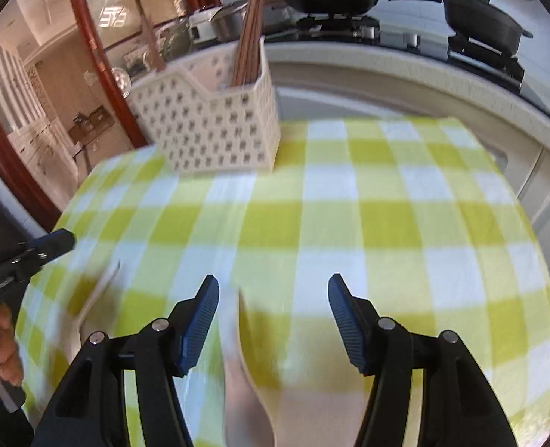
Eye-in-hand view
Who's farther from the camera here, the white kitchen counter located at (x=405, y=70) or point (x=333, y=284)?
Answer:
white kitchen counter located at (x=405, y=70)
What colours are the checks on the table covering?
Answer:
Yellow-green and white
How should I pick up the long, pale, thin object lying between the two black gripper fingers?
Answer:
Line the fingers up on either side of its narrow part and close them gently.
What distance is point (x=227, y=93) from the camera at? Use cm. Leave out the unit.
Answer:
18.9
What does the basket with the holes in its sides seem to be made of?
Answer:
It seems to be made of plastic.
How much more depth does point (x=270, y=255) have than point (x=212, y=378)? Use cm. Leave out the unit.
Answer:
6.0
